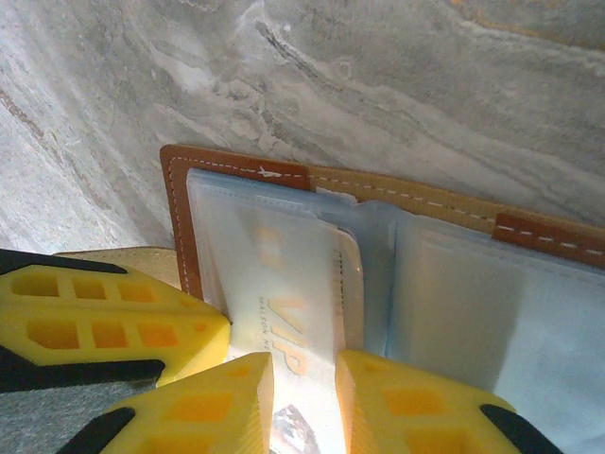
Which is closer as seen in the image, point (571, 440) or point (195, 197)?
point (571, 440)

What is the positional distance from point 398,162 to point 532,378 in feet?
0.164

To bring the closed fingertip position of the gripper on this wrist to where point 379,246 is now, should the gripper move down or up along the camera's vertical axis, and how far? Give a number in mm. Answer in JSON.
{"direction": "up", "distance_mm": 31}

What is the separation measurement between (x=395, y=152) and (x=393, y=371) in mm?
46

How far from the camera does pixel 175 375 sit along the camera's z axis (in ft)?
0.287

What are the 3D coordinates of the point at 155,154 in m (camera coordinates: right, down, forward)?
(-0.052, -0.025, 0.128)

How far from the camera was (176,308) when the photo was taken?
0.364 feet

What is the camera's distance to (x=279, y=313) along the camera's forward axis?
10.3 centimetres

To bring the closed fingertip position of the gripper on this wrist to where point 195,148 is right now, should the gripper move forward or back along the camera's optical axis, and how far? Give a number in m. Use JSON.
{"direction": "forward", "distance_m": 0.018}

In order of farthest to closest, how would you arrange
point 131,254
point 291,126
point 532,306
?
point 131,254 → point 291,126 → point 532,306

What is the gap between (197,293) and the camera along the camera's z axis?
134 mm

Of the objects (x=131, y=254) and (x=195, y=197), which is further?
(x=131, y=254)

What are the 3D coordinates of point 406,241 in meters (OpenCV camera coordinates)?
(0.022, 0.003, 0.077)

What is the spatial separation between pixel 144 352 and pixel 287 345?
3.8 centimetres

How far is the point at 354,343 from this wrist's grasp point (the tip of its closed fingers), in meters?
0.014

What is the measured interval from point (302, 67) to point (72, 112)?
0.118 meters

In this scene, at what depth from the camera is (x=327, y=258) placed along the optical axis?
0.086 m

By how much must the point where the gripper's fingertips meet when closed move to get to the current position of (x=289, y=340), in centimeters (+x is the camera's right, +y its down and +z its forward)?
(-0.5, -0.3, 1.1)

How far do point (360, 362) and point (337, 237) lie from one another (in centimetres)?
2.8

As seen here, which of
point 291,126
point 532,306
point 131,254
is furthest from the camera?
point 131,254

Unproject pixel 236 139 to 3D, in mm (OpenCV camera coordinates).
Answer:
(-19, -25, 103)

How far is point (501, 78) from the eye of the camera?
62 millimetres

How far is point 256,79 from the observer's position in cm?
9.2

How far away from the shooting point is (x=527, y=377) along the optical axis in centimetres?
7.1

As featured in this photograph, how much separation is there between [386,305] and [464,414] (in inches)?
1.15

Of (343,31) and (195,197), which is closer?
(343,31)

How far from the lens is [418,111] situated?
0.238 ft
